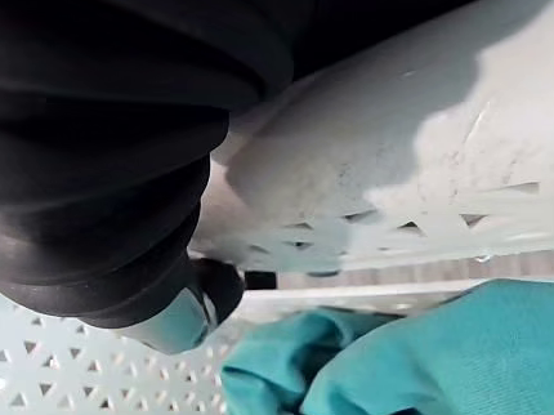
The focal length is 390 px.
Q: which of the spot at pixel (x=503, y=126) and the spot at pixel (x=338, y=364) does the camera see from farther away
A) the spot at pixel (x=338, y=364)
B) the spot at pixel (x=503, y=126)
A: A
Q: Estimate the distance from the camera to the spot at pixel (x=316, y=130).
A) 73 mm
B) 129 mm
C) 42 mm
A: A
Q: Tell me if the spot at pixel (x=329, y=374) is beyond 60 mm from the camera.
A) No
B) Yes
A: B
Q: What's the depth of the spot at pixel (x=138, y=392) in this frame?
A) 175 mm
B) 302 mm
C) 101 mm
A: A
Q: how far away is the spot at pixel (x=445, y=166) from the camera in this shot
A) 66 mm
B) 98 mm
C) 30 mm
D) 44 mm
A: A
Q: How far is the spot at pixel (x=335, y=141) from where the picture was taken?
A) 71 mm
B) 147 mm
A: A
